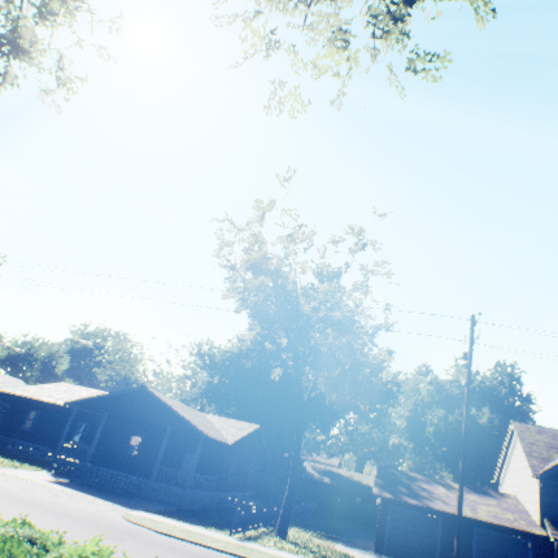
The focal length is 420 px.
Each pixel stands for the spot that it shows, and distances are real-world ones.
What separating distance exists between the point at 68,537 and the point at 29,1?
1505cm

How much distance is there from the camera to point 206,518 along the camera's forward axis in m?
24.1

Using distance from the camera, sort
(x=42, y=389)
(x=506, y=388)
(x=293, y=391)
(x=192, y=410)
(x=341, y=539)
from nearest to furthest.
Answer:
(x=341, y=539) < (x=192, y=410) < (x=42, y=389) < (x=293, y=391) < (x=506, y=388)

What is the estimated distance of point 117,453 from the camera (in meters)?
33.3

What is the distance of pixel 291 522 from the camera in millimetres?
32307

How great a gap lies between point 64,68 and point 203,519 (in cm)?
2287

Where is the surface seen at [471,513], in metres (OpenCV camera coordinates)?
(12.57, 15.27, 25.43)

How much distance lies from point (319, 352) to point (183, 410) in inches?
1043

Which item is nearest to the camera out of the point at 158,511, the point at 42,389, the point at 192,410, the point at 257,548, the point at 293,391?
the point at 257,548

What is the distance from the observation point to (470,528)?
25.6m

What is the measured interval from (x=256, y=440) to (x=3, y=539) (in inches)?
1360

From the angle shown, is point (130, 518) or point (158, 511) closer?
point (130, 518)

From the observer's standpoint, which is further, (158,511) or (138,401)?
(138,401)

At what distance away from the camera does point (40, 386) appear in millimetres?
40311

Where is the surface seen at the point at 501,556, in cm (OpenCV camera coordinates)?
(1419, 1766, 2462)

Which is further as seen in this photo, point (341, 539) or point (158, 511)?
point (341, 539)

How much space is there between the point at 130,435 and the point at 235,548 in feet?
63.6

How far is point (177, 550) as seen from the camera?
15070mm

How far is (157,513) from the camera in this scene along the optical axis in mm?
22125

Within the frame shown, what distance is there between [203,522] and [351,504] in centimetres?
3088

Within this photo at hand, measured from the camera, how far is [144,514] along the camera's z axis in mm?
20360

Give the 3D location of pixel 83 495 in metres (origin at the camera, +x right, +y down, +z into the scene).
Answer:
(-10.39, 11.70, 22.60)

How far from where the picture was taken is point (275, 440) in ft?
178
